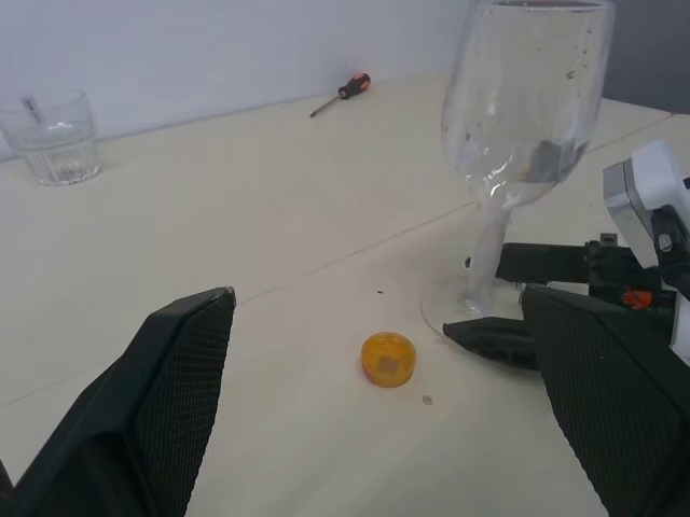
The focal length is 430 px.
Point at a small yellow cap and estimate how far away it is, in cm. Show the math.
Pixel: (389, 354)
Opposite edges: (388, 332), (388, 387)
Span in pixels = 387 - 332 = 55 px
True span ≈ 2.9 cm
Depth = focal length · true span / span in pixels = 430 · 2.9 / 55 = 22.7 cm
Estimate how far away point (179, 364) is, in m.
0.070
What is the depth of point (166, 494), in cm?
6.5
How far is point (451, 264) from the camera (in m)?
0.297
